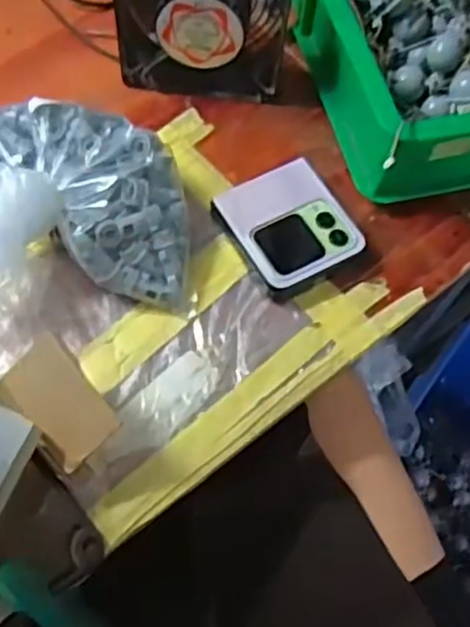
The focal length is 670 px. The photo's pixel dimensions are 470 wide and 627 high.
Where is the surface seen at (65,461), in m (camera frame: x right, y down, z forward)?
(-0.096, 0.084, 0.370)

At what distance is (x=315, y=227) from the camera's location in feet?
1.55

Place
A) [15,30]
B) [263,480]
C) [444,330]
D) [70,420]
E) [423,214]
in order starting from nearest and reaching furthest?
1. [70,420]
2. [263,480]
3. [423,214]
4. [15,30]
5. [444,330]

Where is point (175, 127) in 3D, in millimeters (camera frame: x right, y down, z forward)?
(-47, -145, 531)

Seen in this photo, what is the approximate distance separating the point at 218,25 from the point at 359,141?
0.435ft

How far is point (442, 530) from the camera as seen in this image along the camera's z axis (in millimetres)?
963

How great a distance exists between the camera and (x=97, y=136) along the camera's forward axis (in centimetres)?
45.5

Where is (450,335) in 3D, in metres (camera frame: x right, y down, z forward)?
(0.292, 0.030, 0.915)

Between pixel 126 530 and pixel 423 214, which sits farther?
pixel 423 214

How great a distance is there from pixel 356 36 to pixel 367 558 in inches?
13.85

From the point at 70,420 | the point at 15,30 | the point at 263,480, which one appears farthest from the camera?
the point at 15,30

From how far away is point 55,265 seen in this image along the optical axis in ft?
1.49

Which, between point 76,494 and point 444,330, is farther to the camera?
point 444,330

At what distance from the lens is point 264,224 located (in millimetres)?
466

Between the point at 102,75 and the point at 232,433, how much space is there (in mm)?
321

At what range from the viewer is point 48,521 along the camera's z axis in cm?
35.1

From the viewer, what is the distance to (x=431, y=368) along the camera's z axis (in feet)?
2.99

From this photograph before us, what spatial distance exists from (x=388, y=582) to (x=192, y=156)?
1.099ft

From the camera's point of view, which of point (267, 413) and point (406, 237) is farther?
point (406, 237)

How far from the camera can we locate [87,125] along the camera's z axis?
458 millimetres

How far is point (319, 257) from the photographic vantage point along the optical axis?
46.4 cm

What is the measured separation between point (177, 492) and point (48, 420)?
90 millimetres

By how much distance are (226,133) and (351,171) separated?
104 mm
